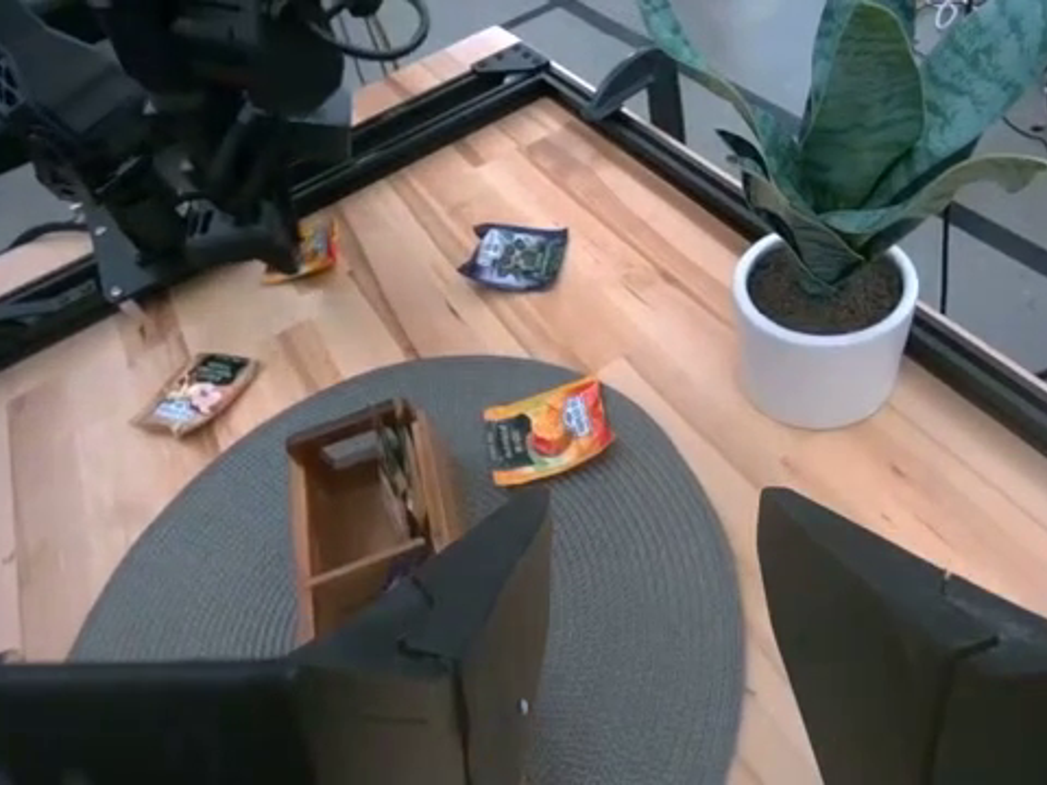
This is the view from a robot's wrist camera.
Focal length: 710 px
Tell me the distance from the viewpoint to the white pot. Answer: 37.2 cm
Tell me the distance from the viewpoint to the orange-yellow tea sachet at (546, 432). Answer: 42.7 cm
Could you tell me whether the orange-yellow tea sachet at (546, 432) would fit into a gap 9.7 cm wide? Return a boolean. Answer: true
